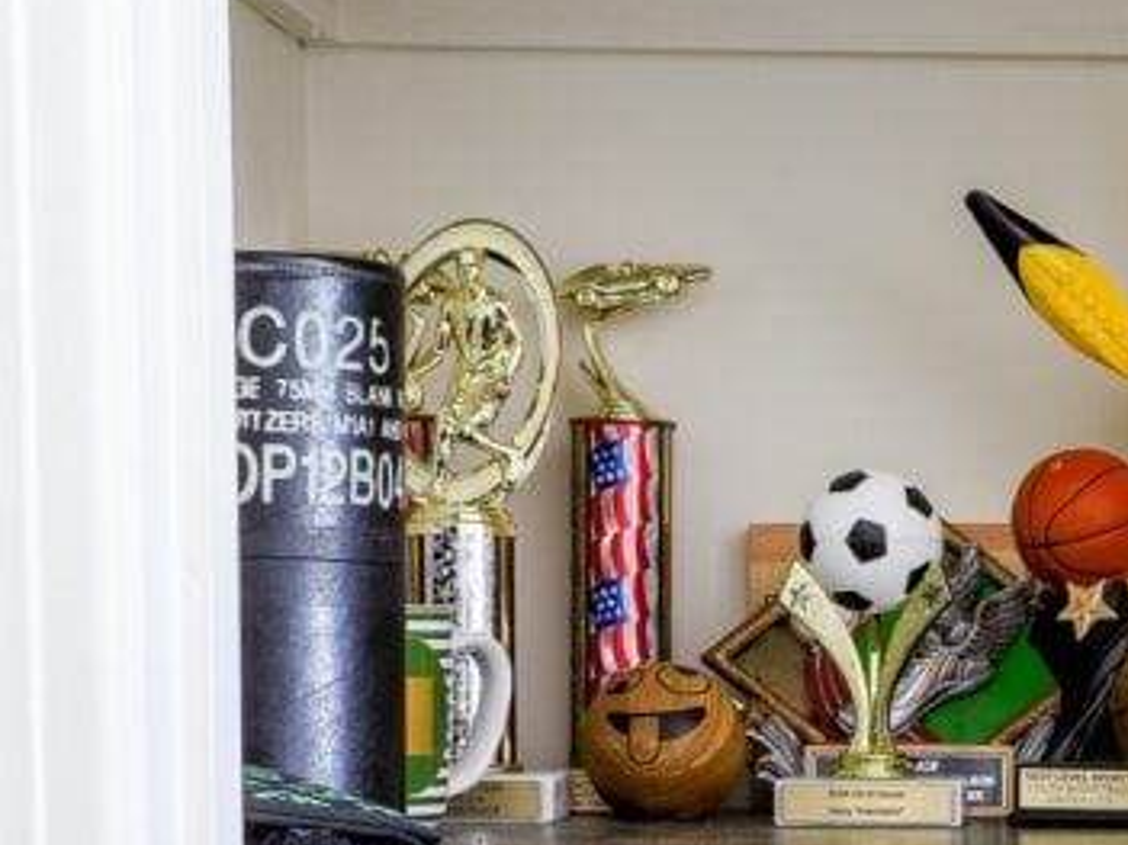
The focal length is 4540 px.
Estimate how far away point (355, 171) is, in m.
2.10
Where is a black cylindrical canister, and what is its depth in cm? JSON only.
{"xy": [319, 515], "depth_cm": 174.6}
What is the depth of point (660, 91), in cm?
210.8
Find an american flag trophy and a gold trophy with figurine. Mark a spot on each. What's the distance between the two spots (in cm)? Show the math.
American flag trophy: at (618, 486), depth ~ 207.4 cm
Gold trophy with figurine: at (480, 441), depth ~ 200.1 cm
Gap in the image plane ~ 5.4 cm
Depth gap = 207.4 - 200.1 = 7.3 cm
Distance = sqrt(gap in the image plane**2 + depth gap**2) = sqrt(5.4**2 + 7.3**2) = 9.1 cm
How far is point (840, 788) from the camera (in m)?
1.96
